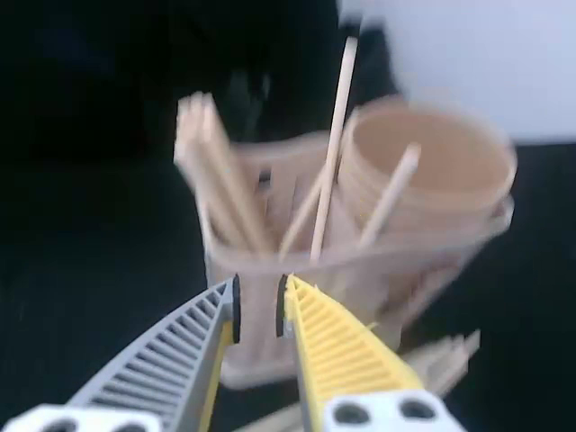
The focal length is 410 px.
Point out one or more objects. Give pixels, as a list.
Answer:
- basket (359, 261)

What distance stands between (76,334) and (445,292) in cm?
28.2

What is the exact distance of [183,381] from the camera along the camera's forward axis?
8.2cm

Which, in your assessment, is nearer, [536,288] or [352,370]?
[352,370]

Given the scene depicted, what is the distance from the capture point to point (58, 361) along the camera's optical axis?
27.2cm

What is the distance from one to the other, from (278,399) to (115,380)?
0.701ft

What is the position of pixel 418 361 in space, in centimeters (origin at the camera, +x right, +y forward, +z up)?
(10.1, 29.6, -10.9)

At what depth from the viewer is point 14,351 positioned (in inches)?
10.89

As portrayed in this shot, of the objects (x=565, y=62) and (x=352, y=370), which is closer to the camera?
(x=352, y=370)

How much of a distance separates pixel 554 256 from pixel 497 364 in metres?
0.130

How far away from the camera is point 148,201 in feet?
1.210

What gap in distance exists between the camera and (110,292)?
1.012 ft

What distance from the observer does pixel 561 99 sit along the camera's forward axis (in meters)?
0.541

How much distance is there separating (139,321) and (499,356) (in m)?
0.265

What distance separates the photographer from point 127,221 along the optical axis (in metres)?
0.353

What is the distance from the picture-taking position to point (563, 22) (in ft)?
1.719

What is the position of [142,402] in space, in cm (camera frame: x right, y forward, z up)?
(-2.5, 7.5, -3.5)

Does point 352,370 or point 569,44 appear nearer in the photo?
point 352,370
